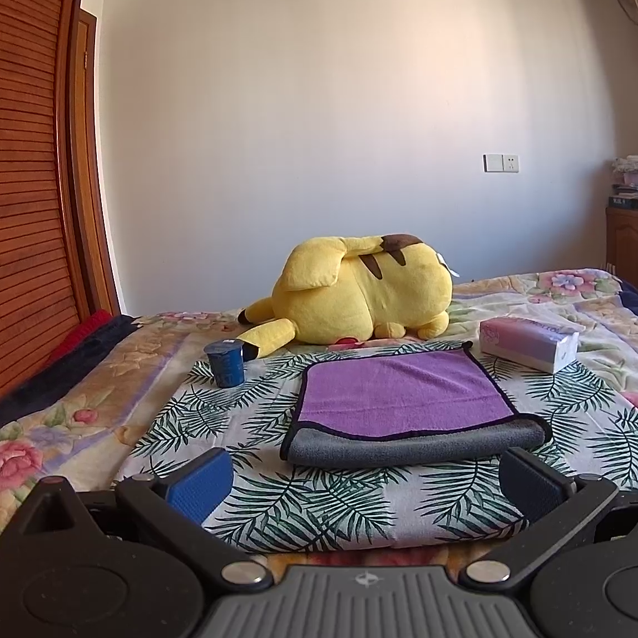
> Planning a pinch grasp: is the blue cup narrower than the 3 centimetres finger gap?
No.
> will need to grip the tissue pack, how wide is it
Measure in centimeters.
7.8 centimetres wide.
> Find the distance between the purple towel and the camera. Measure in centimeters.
Approximately 58.0 centimetres.
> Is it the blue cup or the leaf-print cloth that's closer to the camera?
the leaf-print cloth
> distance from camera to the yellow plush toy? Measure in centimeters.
It's 84.7 centimetres away.
